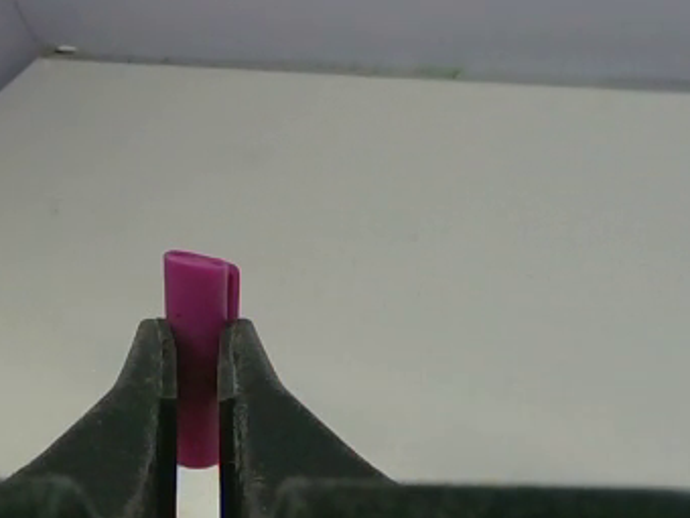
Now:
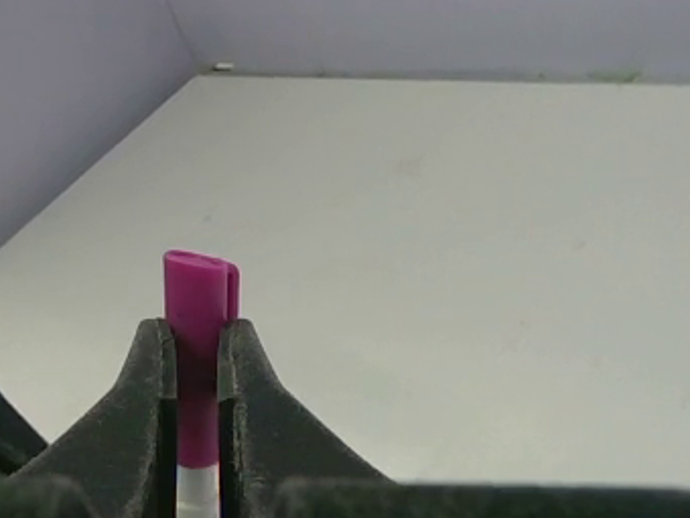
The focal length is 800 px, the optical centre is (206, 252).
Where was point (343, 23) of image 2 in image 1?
[187, 10]
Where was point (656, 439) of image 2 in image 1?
[484, 419]
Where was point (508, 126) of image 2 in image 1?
[346, 119]
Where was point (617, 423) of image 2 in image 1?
[451, 405]
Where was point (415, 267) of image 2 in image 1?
[263, 259]
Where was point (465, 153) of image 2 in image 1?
[307, 145]
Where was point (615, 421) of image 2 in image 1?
[449, 403]
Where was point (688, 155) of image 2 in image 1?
[506, 149]
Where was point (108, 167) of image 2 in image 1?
out of view
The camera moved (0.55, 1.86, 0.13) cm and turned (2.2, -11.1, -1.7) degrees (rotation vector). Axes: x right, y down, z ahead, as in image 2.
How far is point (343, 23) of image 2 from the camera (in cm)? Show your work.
Same point in image 1: (187, 10)
Lens distortion: small
Corrected for the turn = (187, 10) rotated by (-2.2, 11.1, 1.7) degrees = (349, 42)
Shift in y = 42 - 23 = 19 px
Pixels from centre = 42 - 252 = -210 px
Depth = (focal length * move down - pixels from centre * move ahead) / shift = (800 * 1.86 - (-210) * 0.13) / 19 = (1488 - (-27.3)) / 19 = 1515.3 / 19 = 79.8 cm
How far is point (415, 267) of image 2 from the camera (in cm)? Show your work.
Same point in image 1: (263, 259)
Lens distortion: small
Corrected for the turn = (263, 259) rotated by (-2.2, 11.1, 1.7) degrees = (422, 295)
Shift in y = 295 - 267 = 28 px
Pixels from centre = 295 - 252 = 43 px
Depth = (focal length * move down - pixels from centre * move ahead) / shift = (800 * 1.86 - 43 * 0.13) / 28 = (1488 - 5.59) / 28 = 1482.41 / 28 = 52.9 cm
